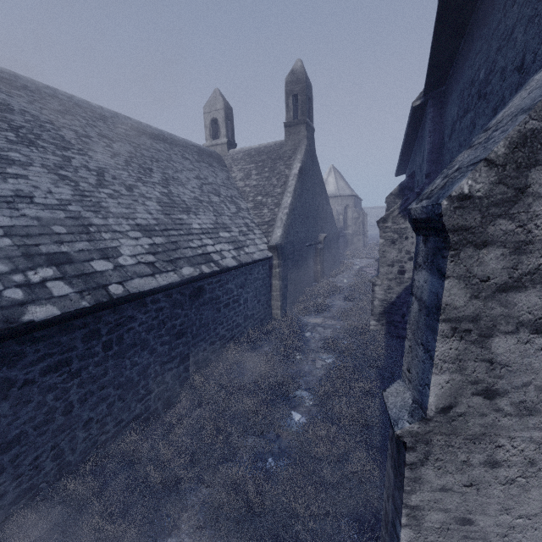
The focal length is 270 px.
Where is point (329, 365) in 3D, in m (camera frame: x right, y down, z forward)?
(1.48, 2.38, 6.83)

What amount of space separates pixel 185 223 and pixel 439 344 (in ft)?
24.3

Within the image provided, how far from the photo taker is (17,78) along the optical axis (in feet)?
27.8

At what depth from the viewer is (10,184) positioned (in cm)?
502

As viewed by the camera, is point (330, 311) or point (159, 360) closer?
point (159, 360)

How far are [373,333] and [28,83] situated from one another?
540 inches

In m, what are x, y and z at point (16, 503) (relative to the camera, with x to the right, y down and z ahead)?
(-3.36, 3.07, 3.58)

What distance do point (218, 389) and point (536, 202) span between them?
6.24m

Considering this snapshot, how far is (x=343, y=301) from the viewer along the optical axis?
45.0ft

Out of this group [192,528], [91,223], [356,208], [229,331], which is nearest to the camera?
[192,528]

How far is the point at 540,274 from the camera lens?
1.98 m

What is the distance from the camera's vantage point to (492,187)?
6.25 feet

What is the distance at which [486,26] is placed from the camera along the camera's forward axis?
393cm

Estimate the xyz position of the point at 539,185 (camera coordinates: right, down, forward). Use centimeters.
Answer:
(186, -60, 188)

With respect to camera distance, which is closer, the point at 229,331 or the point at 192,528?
the point at 192,528

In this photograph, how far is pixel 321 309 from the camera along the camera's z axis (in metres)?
11.9

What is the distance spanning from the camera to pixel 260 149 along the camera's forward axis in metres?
16.8

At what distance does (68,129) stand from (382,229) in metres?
9.90

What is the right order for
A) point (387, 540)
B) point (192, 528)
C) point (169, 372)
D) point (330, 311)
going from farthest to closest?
point (330, 311) → point (169, 372) → point (192, 528) → point (387, 540)

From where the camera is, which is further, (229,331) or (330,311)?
(330,311)

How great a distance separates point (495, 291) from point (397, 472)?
1886mm

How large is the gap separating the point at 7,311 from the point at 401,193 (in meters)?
12.8

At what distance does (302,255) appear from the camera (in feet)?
46.7
